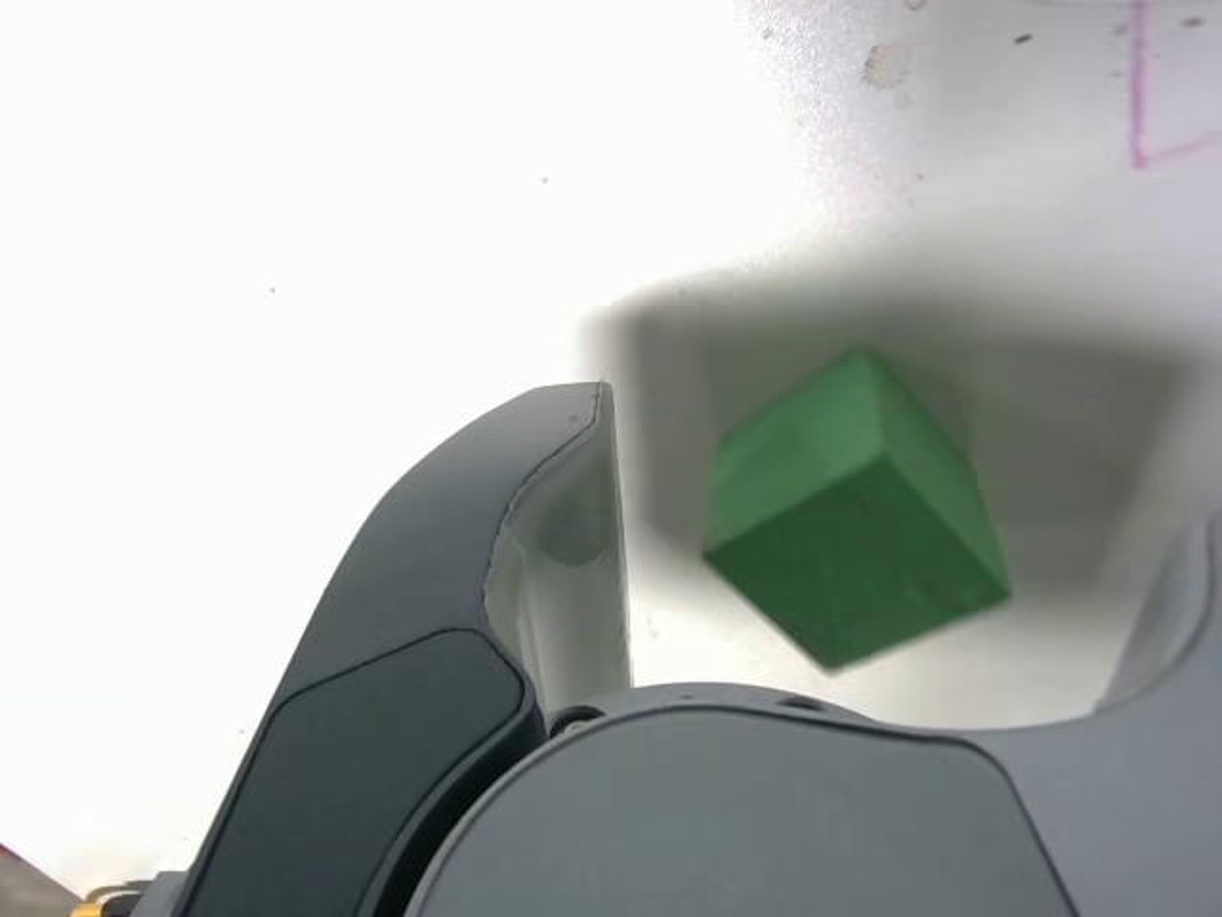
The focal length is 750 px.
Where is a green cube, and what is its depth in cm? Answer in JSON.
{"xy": [850, 526], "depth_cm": 13.1}
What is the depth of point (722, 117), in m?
0.132
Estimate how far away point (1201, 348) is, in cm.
13.8
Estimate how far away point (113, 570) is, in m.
0.251
